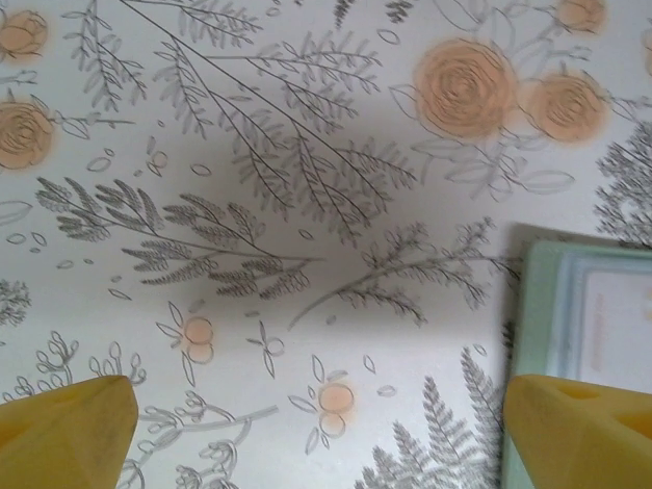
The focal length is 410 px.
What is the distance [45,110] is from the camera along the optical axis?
0.157 meters

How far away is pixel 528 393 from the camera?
0.296ft

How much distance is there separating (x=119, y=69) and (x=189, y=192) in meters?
0.057

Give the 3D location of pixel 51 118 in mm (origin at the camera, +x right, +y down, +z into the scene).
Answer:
(-107, -49, 157)

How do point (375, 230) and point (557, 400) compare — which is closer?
point (557, 400)

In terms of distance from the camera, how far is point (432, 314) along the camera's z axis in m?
0.155

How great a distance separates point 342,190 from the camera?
15.6cm

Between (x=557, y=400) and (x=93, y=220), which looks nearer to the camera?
(x=557, y=400)

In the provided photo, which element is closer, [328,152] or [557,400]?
[557,400]

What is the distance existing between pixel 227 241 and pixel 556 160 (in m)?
0.132

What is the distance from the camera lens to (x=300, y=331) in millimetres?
155

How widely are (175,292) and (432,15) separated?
0.486 feet

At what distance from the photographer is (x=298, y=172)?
15.7 cm

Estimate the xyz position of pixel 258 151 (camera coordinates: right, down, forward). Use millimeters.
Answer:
(-26, -36, 157)

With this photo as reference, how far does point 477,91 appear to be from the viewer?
0.518 feet

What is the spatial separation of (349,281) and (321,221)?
2.5 centimetres

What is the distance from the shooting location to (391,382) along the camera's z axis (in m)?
0.154

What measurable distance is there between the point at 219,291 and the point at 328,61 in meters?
0.099

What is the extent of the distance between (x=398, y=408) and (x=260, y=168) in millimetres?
106

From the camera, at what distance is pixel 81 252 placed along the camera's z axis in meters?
0.155

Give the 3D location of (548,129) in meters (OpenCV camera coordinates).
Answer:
(0.088, -0.045, 0.158)
